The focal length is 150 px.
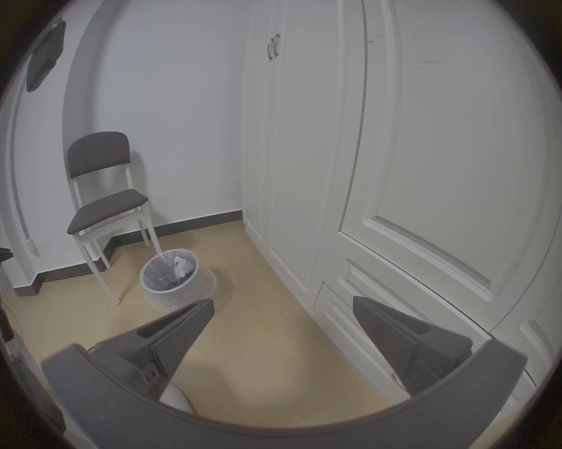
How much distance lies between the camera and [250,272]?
31.95 inches

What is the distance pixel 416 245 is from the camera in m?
0.21

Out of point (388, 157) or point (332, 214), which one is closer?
point (388, 157)

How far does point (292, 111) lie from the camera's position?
0.41 metres

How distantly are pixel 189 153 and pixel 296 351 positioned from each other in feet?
4.11

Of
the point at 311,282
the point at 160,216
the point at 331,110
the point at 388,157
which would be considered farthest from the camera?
the point at 160,216

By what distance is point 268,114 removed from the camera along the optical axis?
52.8 cm

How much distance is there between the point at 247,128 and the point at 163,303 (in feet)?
2.87

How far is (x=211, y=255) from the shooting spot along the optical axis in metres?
0.89

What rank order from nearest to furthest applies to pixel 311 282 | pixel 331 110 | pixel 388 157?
pixel 388 157 → pixel 331 110 → pixel 311 282

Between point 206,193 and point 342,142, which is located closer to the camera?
point 342,142

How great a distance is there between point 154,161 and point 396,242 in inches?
49.87

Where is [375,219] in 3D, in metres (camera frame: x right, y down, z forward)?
(0.193, -0.011, 0.281)

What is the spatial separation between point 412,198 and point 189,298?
64.6 centimetres

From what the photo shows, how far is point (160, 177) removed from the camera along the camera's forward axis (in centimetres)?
84.2

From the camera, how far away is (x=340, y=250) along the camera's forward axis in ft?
1.21

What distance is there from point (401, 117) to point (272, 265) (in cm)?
81.7

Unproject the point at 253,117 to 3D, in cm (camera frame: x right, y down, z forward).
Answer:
(-13.6, -53.0, 64.5)

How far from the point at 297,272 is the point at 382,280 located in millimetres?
358

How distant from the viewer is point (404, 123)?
0.589 feet

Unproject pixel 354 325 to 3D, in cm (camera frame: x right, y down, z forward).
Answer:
(22.0, 30.2, 37.7)

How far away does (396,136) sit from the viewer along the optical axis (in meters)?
0.20

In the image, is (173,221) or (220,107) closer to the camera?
(220,107)
